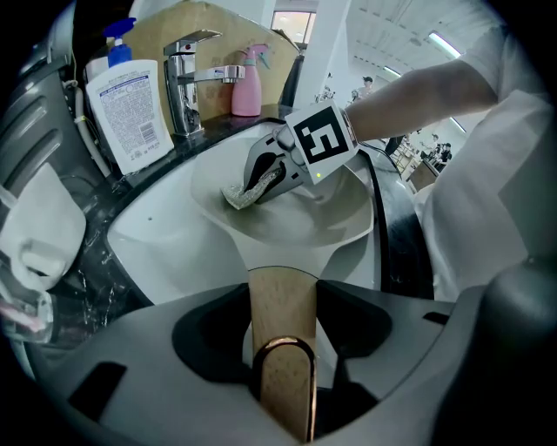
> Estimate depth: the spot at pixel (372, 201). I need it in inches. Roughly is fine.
8 inches
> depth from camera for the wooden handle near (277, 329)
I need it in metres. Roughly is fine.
0.06 metres
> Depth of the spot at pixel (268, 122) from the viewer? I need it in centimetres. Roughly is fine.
33 centimetres
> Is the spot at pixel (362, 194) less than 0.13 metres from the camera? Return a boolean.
False
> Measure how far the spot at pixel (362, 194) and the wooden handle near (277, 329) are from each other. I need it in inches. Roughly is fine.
9 inches
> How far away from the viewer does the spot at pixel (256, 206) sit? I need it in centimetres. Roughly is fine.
25 centimetres
